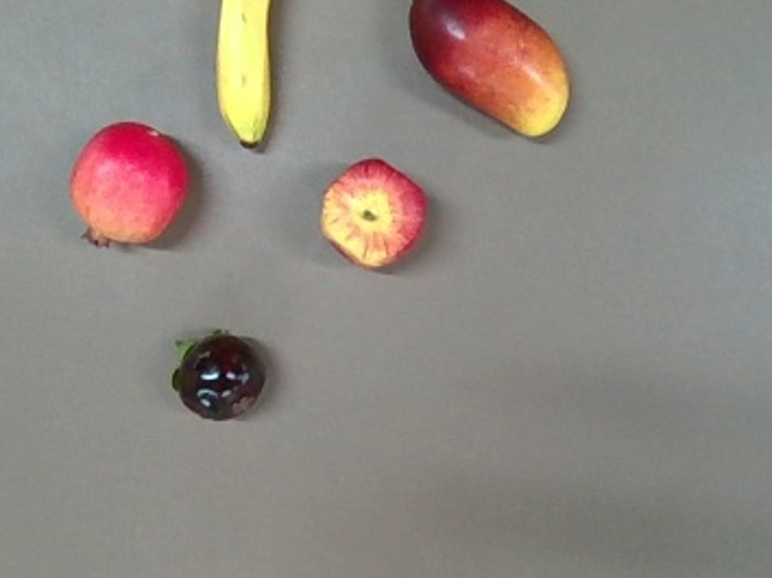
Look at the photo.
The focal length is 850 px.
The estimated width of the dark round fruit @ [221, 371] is 6.0 cm.
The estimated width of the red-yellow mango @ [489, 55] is 6.3 cm.
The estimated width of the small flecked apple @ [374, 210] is 6.5 cm.
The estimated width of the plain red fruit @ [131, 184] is 7.7 cm.
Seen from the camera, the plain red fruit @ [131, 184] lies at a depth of 54.3 cm.
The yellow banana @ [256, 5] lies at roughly 54.6 cm from the camera.
